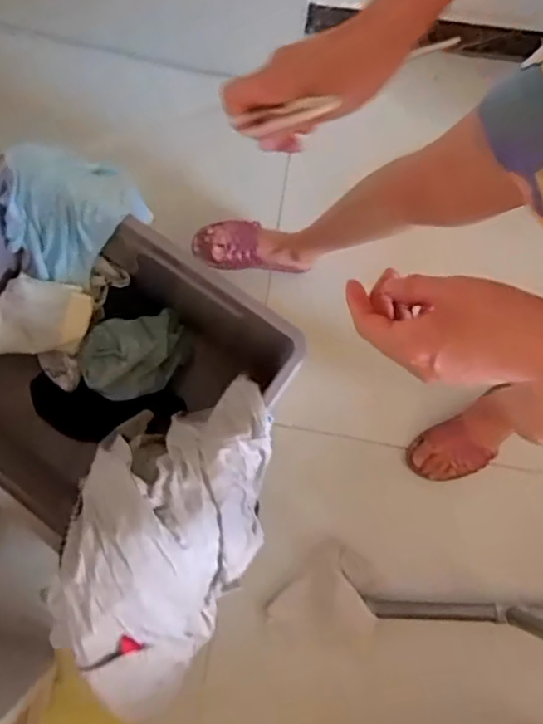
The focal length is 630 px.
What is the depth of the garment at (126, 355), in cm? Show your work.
Edges: (78, 353), (186, 352)
Actual size ≈ 17.1 cm
Apparent size = sqrt((186 - 78)^2 + (353 - 352)^2) = 108 px
Distance = focal length * actual size / apparent size = 630 * 17.1 / 108 = 99.8 cm
